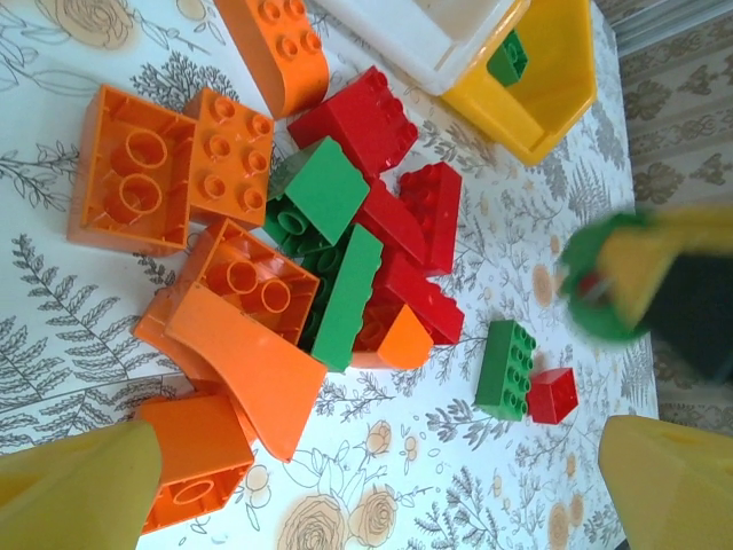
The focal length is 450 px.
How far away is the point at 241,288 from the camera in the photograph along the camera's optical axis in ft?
0.560

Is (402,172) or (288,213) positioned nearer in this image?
(288,213)

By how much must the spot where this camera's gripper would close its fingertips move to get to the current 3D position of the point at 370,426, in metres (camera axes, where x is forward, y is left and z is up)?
(0.139, 0.002, -0.044)

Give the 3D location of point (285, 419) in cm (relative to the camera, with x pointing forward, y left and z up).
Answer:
(16.0, 3.1, -5.2)

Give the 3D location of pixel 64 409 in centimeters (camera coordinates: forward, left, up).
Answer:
(14.1, 9.7, -4.3)

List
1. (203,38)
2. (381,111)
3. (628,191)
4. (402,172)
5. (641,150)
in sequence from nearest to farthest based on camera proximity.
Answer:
(203,38)
(381,111)
(402,172)
(628,191)
(641,150)

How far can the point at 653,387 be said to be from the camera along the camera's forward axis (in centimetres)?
61.4

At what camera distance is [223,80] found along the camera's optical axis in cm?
19.7

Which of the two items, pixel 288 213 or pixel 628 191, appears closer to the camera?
pixel 288 213

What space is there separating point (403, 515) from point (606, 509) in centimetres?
31.2

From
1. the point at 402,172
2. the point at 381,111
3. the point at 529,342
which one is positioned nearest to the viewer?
the point at 381,111

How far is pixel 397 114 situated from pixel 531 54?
192mm

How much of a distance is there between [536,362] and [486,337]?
0.265 feet

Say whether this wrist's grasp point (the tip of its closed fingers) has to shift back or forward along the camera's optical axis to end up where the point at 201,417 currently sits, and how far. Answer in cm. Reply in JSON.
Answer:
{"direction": "forward", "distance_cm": 5.8}

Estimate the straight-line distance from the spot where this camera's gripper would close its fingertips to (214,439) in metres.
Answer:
0.079

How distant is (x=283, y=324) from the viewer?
0.184 m

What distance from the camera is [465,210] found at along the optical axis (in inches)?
12.82

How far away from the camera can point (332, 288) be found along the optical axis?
0.639ft

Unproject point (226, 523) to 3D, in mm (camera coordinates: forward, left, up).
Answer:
(172, 56, -96)

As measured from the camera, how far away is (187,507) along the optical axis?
0.499 feet

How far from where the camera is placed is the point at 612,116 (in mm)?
641

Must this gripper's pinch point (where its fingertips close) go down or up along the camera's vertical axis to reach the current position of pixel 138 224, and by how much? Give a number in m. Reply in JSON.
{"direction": "up", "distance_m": 0.052}

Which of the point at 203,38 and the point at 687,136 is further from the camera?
the point at 687,136

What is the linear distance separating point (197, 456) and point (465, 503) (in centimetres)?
20.1

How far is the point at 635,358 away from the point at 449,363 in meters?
0.408

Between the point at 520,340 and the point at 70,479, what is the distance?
0.957ft

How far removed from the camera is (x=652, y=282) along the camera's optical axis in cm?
17.0
